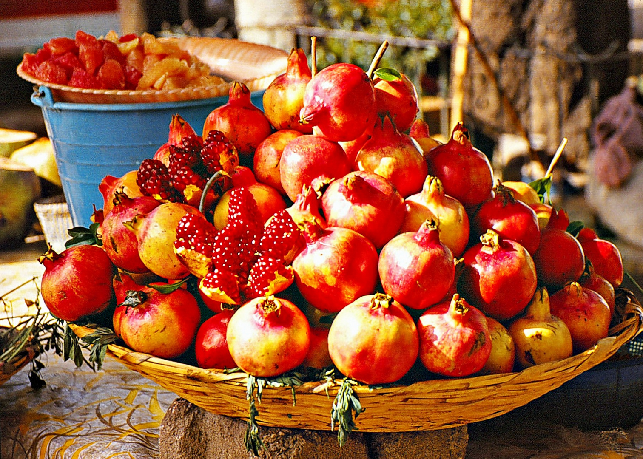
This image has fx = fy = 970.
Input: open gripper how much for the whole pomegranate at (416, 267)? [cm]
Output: approx. 7.6 centimetres
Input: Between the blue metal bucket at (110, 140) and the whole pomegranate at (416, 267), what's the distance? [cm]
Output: approx. 64.9 centimetres
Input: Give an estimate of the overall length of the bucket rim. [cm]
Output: approx. 31.5 centimetres
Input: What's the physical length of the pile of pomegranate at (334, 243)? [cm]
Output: approx. 52.7 centimetres
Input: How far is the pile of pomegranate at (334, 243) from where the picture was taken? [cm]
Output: approx. 84.7 centimetres
